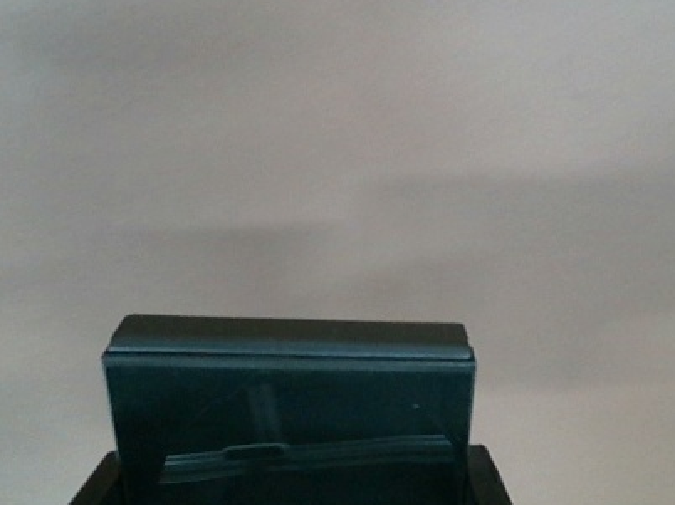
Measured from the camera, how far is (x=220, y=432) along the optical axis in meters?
0.128

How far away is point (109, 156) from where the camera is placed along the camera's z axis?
21.2 centimetres

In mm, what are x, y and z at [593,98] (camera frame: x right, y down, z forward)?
(79, -48, 198)

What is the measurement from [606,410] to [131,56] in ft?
0.706

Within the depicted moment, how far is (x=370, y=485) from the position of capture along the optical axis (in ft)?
0.434

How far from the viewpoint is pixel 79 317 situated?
24.1 centimetres

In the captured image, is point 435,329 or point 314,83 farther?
point 314,83

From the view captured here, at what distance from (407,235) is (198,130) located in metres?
0.077

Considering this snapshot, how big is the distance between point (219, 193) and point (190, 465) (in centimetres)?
10.7

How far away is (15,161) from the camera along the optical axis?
214mm

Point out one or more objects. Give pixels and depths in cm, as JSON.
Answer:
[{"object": "phone", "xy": [289, 473], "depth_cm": 13.2}]

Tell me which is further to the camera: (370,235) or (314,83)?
(370,235)

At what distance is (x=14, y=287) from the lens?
236 millimetres

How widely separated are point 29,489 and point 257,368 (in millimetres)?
214

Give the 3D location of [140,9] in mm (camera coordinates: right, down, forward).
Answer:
(-59, -73, 191)

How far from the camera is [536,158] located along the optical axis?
0.683 ft

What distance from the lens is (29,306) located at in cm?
23.9

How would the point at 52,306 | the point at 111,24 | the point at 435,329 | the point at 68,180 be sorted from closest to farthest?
the point at 435,329 → the point at 111,24 → the point at 68,180 → the point at 52,306
